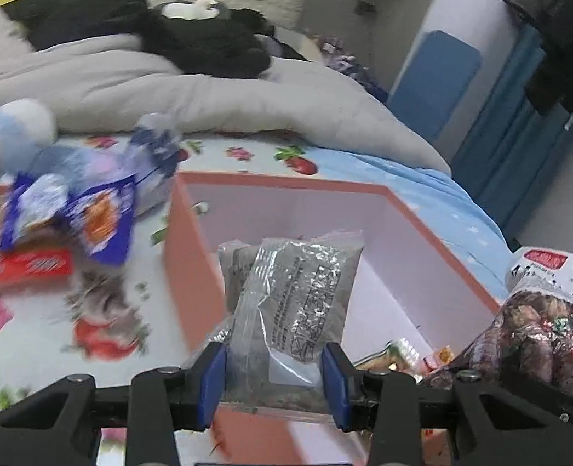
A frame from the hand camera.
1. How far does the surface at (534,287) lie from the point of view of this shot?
~223 millimeters
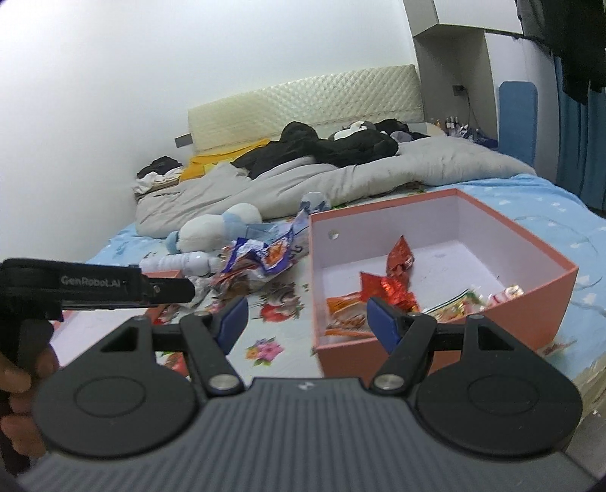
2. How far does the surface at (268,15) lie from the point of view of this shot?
~1720 millimeters
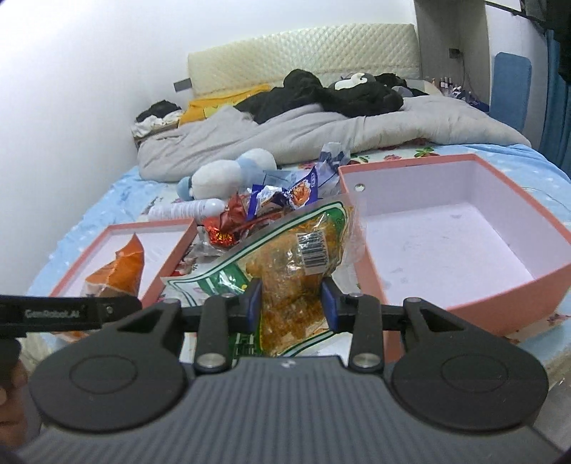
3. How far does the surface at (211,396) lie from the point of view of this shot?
~44 millimeters
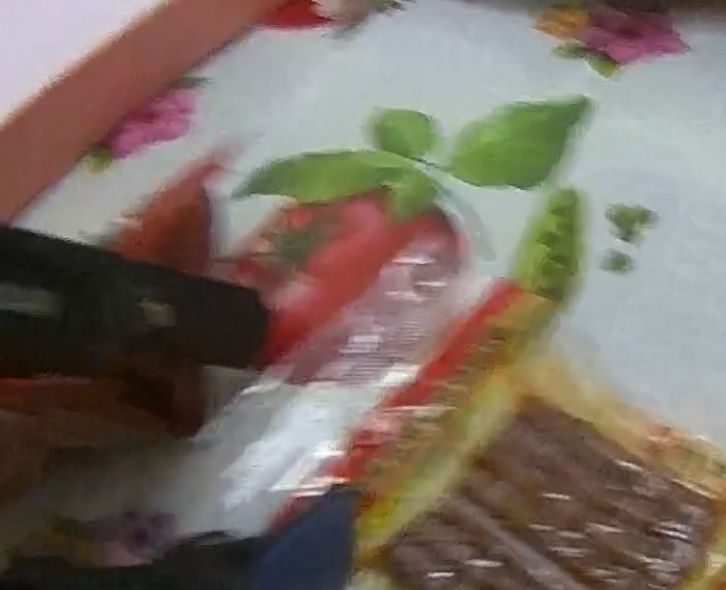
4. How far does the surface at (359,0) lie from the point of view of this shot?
~319 millimeters
